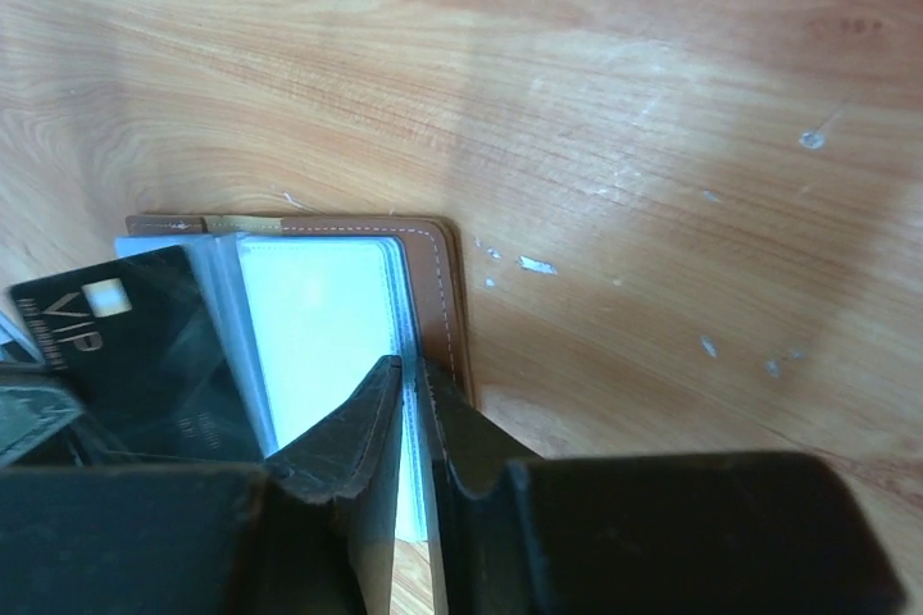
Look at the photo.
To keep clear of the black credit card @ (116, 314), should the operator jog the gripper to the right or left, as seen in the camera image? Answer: right
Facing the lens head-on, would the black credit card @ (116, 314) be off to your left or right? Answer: right
